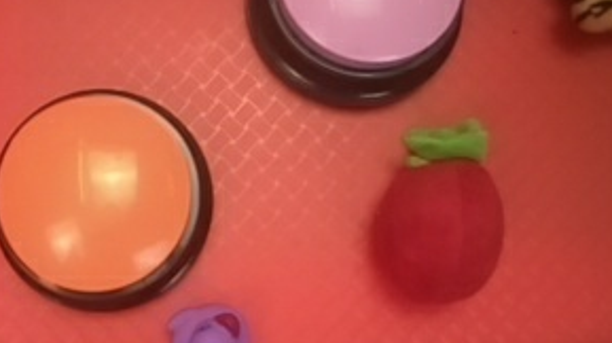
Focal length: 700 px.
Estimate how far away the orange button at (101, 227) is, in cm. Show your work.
Actual span ≈ 8.4 cm
Edge pixels: (101, 89), (101, 310)
Span in pixels = 310 - 89 = 221 px
Distance from the camera = focal length * actual span / span in pixels = 700 * 8.4 / 221 = 26.6 cm
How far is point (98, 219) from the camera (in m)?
0.256
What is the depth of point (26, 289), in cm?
28.8
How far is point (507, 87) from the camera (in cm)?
29.6
